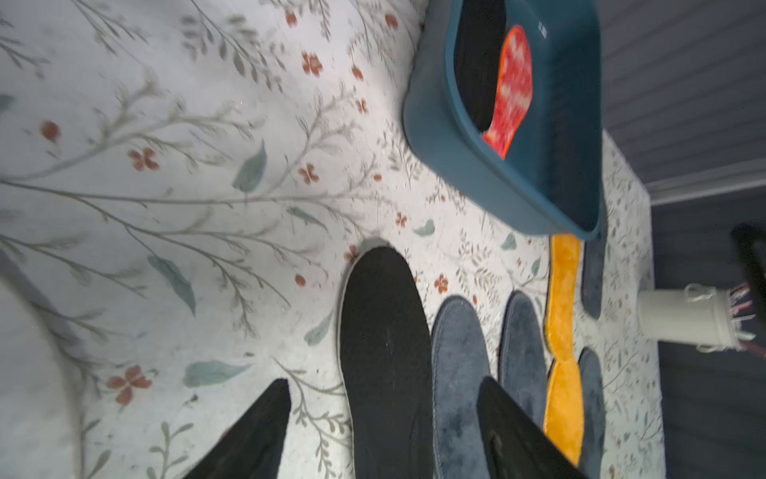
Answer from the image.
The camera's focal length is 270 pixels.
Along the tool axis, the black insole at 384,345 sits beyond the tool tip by 8.2 centimeters.
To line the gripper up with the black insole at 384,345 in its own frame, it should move 0.1 centimeters to the right and 6.7 centimeters down.
